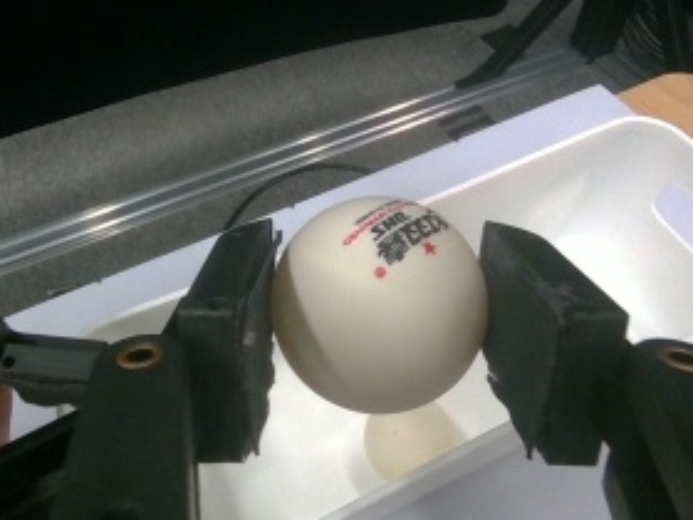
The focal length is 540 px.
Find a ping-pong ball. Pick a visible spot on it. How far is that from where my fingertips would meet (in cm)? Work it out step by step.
Where the fingertips would meet: at (365, 268), depth: about 11.2 cm
Ping-pong ball: at (379, 310), depth: about 8.3 cm
Forward = object depth - fingertip depth = 8.3 - 11.2 = -2.9 cm
Right of the fingertips: about 0.0 cm
Down from the fingertips: about 0.5 cm
Distance = sqrt(forward^2 + right^2 + down^2) = sqrt((-2.9)^2 + 0.0^2 + 0.5^2) = 2.9 cm
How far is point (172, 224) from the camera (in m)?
1.184
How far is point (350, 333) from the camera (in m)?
0.084
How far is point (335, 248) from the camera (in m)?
0.087
